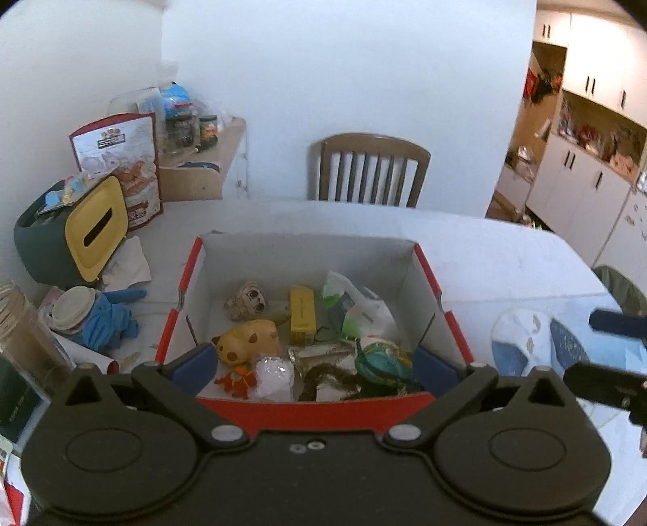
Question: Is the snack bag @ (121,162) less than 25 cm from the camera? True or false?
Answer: False

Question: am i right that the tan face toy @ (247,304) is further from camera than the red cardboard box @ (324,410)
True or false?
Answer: True

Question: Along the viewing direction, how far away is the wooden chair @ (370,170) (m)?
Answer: About 1.203 m

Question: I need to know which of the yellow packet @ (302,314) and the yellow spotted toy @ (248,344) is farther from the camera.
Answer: The yellow packet

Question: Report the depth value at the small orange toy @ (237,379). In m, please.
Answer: About 0.306 m

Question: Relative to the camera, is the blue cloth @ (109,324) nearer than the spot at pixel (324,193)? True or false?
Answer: True

